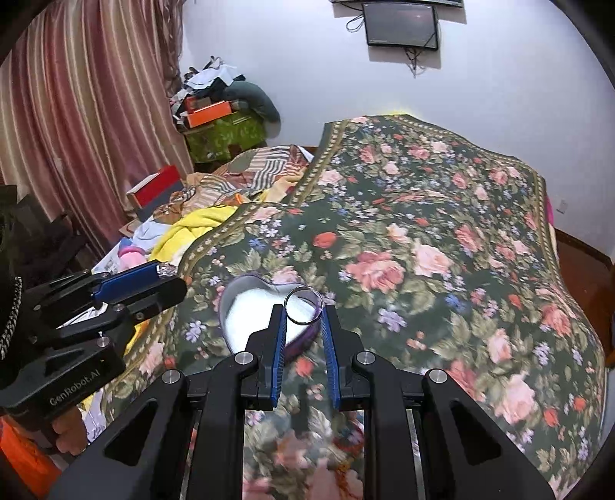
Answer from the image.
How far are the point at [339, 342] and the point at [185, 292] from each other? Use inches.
I get 4.0 in.
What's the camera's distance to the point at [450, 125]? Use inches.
I'd say 40.4 in.
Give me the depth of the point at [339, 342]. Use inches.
3.5 in.
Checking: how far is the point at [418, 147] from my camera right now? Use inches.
Approximately 23.2 in.
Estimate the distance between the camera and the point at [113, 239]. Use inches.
Looks like 50.9 in.
